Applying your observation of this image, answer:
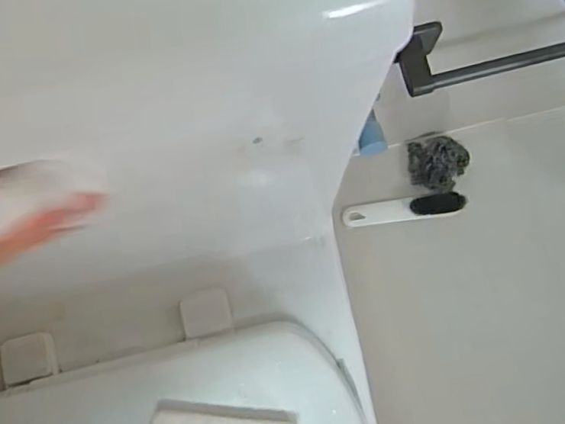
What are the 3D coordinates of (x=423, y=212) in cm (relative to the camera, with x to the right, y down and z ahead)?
(21.3, 0.1, 87.2)

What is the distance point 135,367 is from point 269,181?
175 mm

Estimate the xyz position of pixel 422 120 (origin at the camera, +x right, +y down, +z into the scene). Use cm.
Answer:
(21.4, -13.9, 88.1)

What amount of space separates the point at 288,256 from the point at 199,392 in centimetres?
13.2

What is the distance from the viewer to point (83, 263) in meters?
0.46

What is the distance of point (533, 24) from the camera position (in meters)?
0.60

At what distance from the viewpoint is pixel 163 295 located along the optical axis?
474 millimetres

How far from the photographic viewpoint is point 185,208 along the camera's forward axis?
0.47 meters

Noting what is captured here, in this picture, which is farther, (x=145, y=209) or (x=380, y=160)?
(x=380, y=160)

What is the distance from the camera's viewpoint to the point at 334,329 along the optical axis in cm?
48.5

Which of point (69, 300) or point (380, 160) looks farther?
point (380, 160)

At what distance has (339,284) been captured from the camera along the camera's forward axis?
1.616ft

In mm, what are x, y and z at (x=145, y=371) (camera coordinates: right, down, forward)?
(-99, 115, 419)

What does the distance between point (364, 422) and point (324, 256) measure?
0.14m

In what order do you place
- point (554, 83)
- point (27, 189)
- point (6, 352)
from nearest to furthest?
point (27, 189)
point (6, 352)
point (554, 83)

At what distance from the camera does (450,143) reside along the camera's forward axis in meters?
0.89

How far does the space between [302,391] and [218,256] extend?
0.13 meters

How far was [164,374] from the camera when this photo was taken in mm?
418

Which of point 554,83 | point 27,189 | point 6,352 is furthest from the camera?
point 554,83

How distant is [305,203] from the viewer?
48.1cm

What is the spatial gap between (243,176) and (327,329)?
14.6cm

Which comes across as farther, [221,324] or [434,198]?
[434,198]

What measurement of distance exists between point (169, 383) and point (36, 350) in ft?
0.40
